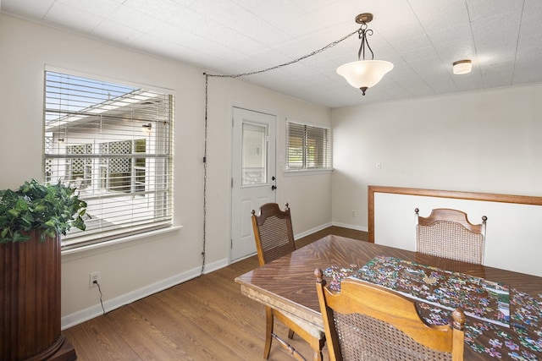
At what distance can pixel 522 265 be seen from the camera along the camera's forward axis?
2.77m

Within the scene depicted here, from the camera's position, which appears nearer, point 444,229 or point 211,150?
point 444,229

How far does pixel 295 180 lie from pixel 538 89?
139 inches

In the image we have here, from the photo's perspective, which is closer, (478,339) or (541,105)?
(478,339)

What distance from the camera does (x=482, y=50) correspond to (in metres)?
2.58

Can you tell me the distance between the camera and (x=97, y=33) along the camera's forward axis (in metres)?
2.21

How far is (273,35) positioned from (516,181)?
3922mm

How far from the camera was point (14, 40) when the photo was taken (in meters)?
1.91

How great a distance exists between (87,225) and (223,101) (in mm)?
1950

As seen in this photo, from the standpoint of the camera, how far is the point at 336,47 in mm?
2523

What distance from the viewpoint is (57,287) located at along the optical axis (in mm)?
1830

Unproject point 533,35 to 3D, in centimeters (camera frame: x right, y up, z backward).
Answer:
(218, 120, -227)

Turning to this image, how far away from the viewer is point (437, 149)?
4406 mm

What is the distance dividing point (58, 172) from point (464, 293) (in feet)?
9.08

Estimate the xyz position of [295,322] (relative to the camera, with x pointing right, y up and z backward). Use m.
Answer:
(0.13, -0.78, -1.50)

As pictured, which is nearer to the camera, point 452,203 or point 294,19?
point 294,19

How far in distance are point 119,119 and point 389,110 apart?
4.24m

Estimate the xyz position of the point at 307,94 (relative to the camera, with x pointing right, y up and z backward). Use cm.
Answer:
(58, 135, -427)

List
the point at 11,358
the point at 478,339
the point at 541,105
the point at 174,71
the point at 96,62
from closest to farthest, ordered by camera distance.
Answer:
the point at 478,339 < the point at 11,358 < the point at 96,62 < the point at 174,71 < the point at 541,105

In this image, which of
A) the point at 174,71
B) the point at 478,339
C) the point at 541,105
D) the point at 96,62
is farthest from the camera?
the point at 541,105

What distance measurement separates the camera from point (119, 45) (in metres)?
2.41

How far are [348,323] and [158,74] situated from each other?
8.98ft

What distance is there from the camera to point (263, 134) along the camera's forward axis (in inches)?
157
